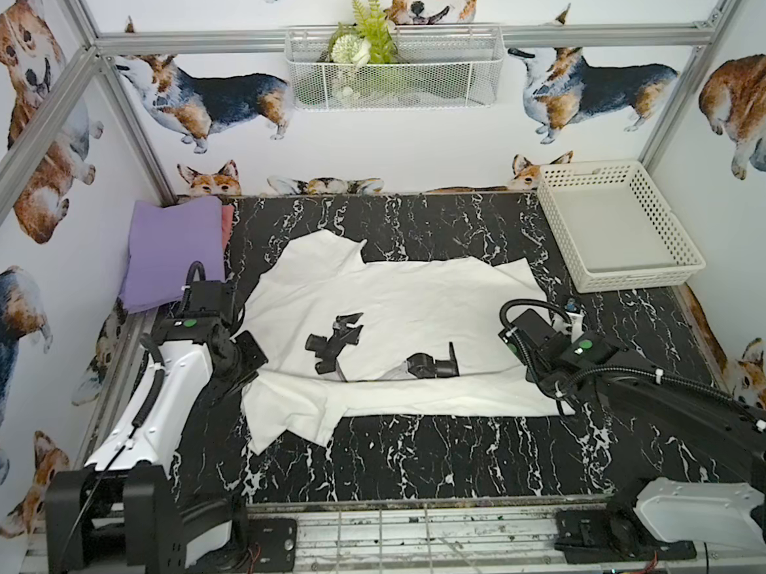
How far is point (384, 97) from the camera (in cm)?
92.0
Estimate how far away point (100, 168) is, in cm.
95.2
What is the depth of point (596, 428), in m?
0.87
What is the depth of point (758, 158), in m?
0.88
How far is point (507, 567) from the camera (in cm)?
74.5
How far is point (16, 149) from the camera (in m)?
0.73
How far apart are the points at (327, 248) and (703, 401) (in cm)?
80.0
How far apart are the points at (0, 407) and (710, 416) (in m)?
0.90
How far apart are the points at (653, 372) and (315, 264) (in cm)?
73.9
